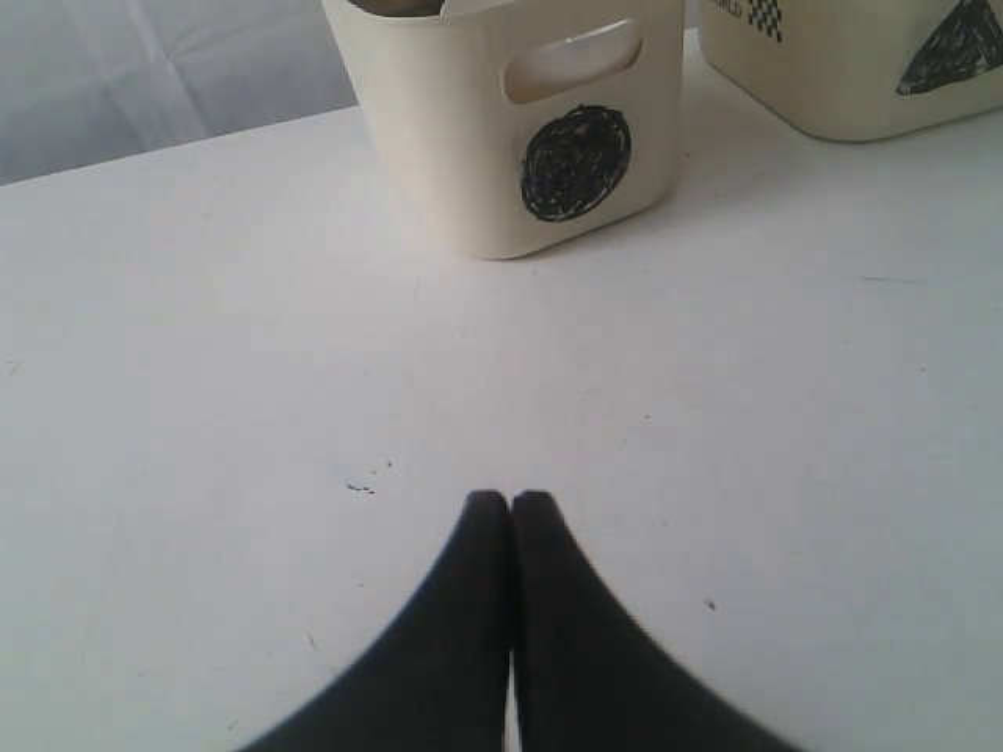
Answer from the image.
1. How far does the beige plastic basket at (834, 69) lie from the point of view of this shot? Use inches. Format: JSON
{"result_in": 18.2}
